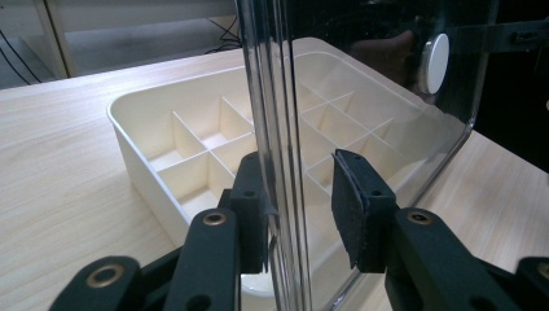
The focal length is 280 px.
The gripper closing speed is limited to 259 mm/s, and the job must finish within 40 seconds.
Input: Along the viewing direction, how far away is the cream compartment tray located at column 130, row 122? A rough figure will do. Tell me briefly.
Output: Somewhere near 239 mm.
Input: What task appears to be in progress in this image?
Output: Gripping or moving a transparent panel
Input: How far from the camera would you say pixel column 200, row 241 is? A rough figure will do. Tell me briefly.
Output: About 62 mm from the camera.
Input: Can you tell how far pixel column 255, row 207 is from the camera? A rough figure will do. Tell me briefly.
Output: 76 mm.
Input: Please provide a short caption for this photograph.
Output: Robot gripper at a clear panel
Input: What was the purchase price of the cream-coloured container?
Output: The photo cannot show its price.
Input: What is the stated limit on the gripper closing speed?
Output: 259 mm/s
